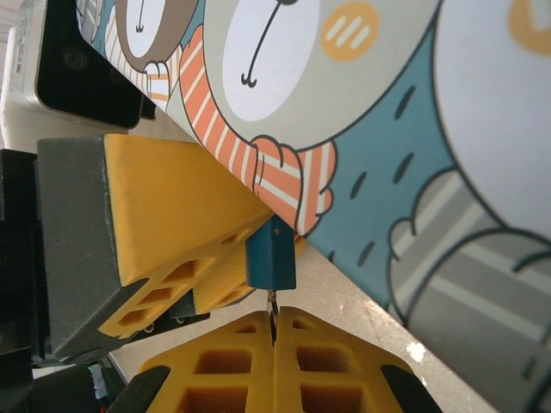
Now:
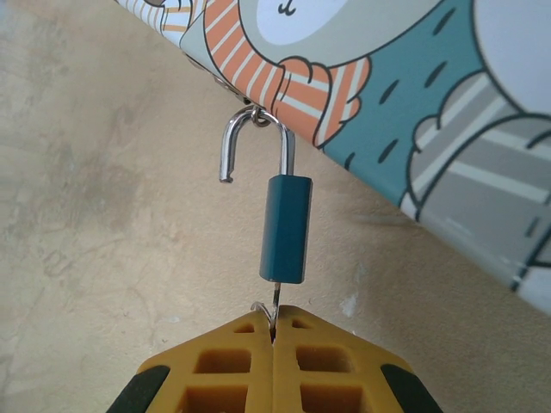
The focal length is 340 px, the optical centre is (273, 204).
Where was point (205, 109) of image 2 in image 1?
hidden
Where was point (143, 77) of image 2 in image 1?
hidden
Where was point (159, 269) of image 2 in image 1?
hidden
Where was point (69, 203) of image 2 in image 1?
hidden
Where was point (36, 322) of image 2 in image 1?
hidden
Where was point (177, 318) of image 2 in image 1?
hidden
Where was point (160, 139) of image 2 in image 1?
hidden
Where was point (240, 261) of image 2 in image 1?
[303, 284]
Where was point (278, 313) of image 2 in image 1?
on the gripper
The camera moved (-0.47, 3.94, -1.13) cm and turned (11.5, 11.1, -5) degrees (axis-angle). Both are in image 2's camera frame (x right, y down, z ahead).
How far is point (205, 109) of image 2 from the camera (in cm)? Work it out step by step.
In image 1: hidden, so can't triangulate
Depth ≈ 18.0 cm
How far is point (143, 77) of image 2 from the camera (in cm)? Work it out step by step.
In image 1: hidden, so can't triangulate
Depth ≈ 22.4 cm
